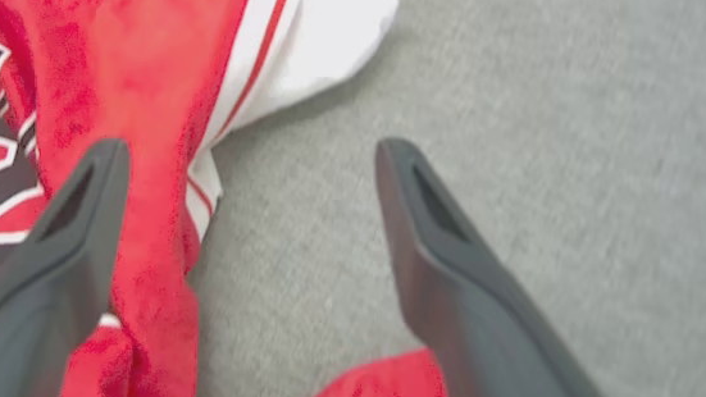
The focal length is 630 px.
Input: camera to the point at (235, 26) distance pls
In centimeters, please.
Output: Maybe 21.3 centimeters.
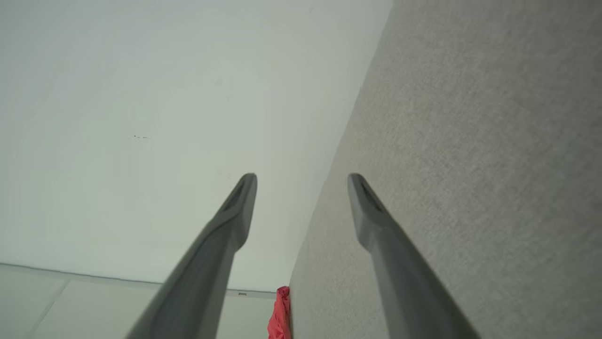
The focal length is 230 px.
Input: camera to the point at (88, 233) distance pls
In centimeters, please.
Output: Maybe 91.1 centimeters.
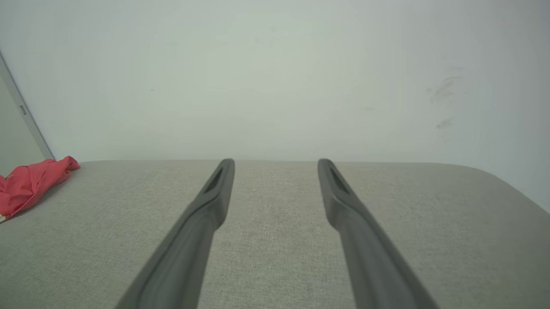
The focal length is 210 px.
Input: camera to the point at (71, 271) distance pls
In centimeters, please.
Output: Maybe 24.4 centimeters.
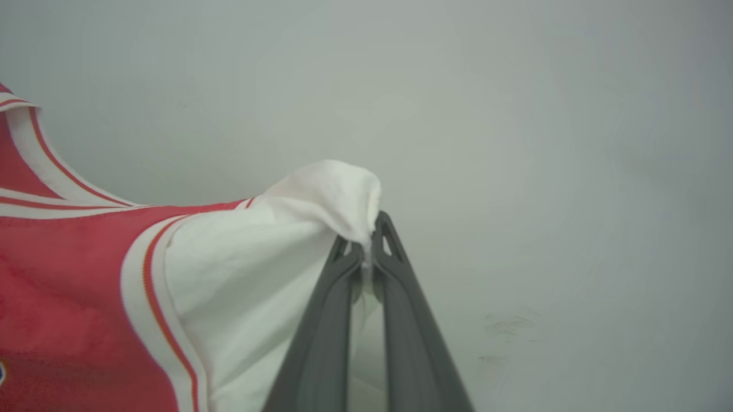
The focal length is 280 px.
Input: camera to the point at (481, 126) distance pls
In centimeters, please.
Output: Maybe 42.3 centimeters.
